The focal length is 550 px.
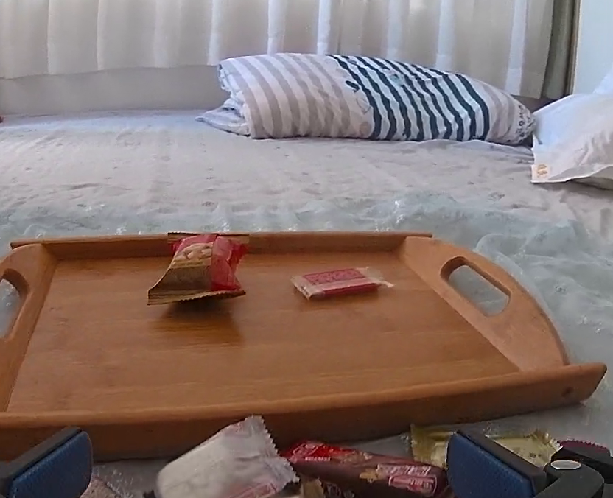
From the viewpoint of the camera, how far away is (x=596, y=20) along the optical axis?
1.605 metres

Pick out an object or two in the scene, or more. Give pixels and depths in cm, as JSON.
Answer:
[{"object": "white-pink packet", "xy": [222, 470], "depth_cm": 19.9}, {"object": "red nut packet", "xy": [198, 269], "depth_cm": 35.8}, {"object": "striped pillow", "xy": [373, 100], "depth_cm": 137.4}, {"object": "small red bar", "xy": [338, 282], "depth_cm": 41.0}, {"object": "wooden tray", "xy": [130, 365], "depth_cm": 29.4}, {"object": "brown bar", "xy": [370, 483], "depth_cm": 20.0}]

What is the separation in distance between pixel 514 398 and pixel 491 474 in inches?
7.32

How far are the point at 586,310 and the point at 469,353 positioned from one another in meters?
0.152

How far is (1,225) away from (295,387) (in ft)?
1.120

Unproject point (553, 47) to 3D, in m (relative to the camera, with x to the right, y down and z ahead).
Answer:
(0.956, -0.791, 1.877)

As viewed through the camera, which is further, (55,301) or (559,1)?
(559,1)

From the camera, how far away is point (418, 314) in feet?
1.271

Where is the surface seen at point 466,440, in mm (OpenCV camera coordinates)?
(39, 46, 124)

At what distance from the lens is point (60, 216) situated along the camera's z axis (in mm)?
534

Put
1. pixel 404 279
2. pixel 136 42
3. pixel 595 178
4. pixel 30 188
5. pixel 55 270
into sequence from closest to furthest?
pixel 55 270
pixel 404 279
pixel 30 188
pixel 595 178
pixel 136 42

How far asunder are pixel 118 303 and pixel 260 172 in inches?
21.34

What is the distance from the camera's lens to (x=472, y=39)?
183.1cm

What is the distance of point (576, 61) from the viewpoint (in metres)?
1.752

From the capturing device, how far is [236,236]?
1.537ft

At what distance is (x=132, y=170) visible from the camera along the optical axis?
0.833 metres

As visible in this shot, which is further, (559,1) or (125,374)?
(559,1)

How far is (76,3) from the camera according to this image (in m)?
1.502
